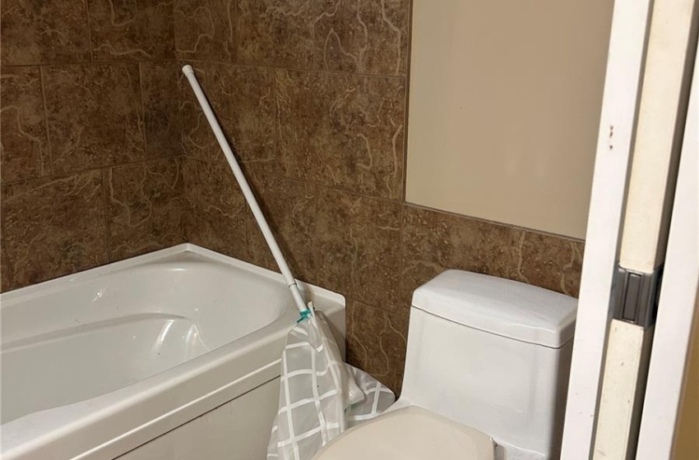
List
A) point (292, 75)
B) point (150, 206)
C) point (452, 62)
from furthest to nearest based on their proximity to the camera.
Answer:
1. point (150, 206)
2. point (292, 75)
3. point (452, 62)

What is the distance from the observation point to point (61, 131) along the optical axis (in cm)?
204

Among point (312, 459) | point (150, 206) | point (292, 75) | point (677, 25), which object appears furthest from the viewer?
point (150, 206)

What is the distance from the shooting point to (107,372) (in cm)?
211

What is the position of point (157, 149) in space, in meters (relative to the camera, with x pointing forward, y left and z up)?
(2.32, 0.69, 0.29)

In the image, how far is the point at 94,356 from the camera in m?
2.10

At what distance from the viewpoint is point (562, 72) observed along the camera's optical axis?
1428 mm

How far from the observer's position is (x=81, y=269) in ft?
7.20

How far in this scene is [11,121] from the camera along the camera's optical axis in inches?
75.7

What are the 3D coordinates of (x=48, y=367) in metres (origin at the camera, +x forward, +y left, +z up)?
(2.00, 0.93, -0.43)

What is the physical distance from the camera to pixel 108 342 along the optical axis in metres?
2.14

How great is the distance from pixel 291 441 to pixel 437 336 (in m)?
0.51

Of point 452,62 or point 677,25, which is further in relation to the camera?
point 452,62

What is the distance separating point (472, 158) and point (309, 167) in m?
0.57

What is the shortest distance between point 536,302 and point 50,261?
5.07 feet

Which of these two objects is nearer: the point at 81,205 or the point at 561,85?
the point at 561,85

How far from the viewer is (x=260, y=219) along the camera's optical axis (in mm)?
2051

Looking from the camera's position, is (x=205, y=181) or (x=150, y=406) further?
(x=205, y=181)

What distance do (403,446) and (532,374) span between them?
31 cm

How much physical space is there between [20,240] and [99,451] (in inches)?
34.6

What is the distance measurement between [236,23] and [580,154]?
3.85 feet

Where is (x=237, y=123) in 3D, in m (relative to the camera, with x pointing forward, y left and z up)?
(2.16, 0.37, 0.36)

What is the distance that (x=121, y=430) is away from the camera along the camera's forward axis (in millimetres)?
1476
